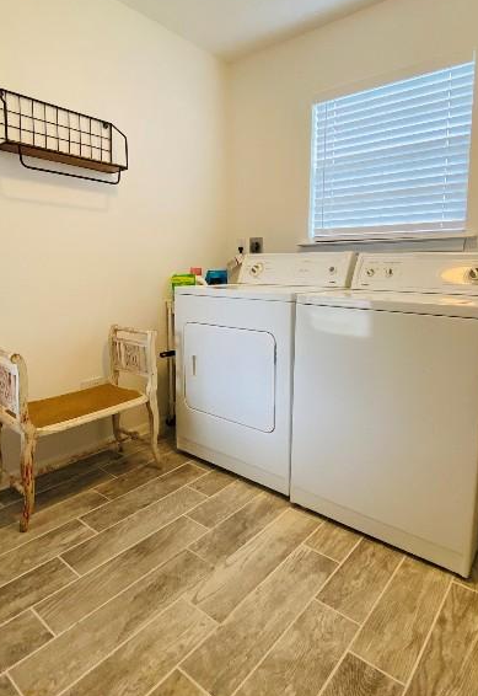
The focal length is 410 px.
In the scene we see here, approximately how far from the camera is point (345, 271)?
2007mm

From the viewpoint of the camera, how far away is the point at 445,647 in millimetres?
1121

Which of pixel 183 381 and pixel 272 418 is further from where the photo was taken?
pixel 183 381

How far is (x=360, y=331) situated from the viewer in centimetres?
147

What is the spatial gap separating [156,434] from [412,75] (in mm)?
2168

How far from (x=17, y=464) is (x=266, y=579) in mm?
1315

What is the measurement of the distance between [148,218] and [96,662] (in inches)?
80.0

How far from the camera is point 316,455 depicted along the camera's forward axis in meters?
1.67

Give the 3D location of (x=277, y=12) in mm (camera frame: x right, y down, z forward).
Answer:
(206, -1789, 2127)

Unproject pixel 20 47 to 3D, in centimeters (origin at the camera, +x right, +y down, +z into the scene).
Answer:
(-95, -131, 176)

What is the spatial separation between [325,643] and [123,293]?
1.84 meters

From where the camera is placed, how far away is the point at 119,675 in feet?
3.46

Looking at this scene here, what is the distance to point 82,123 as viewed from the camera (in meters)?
2.00

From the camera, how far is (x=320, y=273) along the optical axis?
211 centimetres

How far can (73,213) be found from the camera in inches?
80.2

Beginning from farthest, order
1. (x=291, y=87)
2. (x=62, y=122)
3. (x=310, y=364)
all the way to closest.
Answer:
1. (x=291, y=87)
2. (x=62, y=122)
3. (x=310, y=364)

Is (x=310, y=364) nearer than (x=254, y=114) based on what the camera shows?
Yes

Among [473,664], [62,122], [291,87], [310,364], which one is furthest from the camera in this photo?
[291,87]

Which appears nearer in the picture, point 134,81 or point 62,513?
point 62,513

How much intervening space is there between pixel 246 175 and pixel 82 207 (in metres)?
1.15

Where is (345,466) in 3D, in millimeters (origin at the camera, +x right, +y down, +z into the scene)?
(413, 454, 1583)

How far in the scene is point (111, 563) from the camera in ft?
4.75

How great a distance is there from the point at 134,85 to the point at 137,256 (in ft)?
3.01
